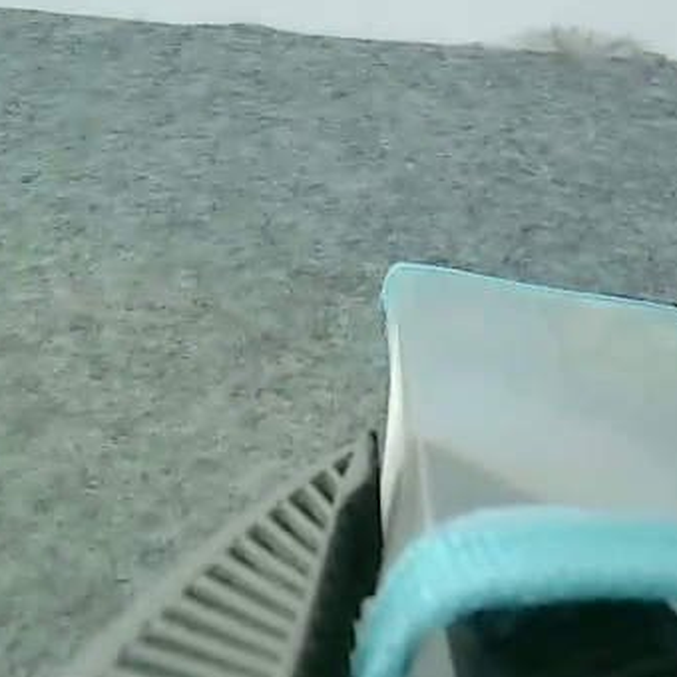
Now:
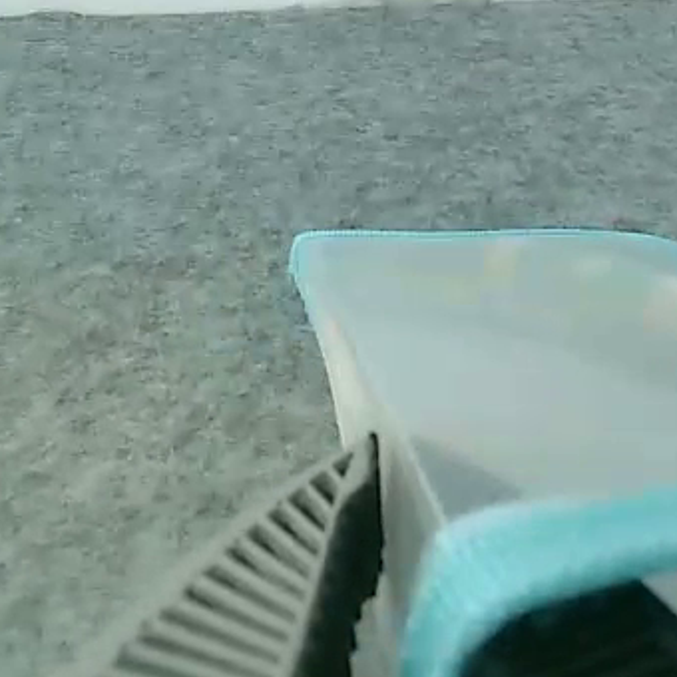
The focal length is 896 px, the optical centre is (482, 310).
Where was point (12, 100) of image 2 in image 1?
[210, 104]
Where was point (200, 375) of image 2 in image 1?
[362, 389]
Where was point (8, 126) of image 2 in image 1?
[204, 128]
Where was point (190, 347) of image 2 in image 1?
[355, 361]
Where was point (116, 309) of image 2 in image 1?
[291, 315]
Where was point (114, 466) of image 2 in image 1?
[278, 465]
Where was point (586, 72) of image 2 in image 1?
out of view
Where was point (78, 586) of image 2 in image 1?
hidden
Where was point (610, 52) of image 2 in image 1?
out of view
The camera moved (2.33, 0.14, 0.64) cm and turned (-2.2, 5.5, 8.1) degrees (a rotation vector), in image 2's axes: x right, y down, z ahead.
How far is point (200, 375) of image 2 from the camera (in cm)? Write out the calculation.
Same point in image 1: (362, 389)
Lens distortion: small
Without the rotation = (362, 389) rotated by (2.2, -5.5, -8.1) degrees = (284, 378)
Parallax in x = 284 − 200 = 84 px
Pixels from centre = 284 − 482 = -198 px
Depth = (focal length × move right − pixels from centre × move ahead) ÷ parallax = (896 × 2.33 − (-198) × 0.64) ÷ 84 = (2087.68 − (-126.72)) ÷ 84 = 2214.4 ÷ 84 = 26.4 cm
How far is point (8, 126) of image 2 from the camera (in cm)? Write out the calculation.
Same point in image 1: (204, 128)
Lens distortion: small
Without the rotation = (204, 128) rotated by (2.2, -5.5, -8.1) degrees = (77, 134)
Parallax in x = 77 − 8 = 69 px
Pixels from centre = 77 − 482 = -405 px
Depth = (focal length × move right − pixels from centre × move ahead) ÷ parallax = (896 × 2.33 − (-405) × 0.64) ÷ 69 = (2087.68 − (-259.2)) ÷ 69 = 2346.88 ÷ 69 = 34.0 cm
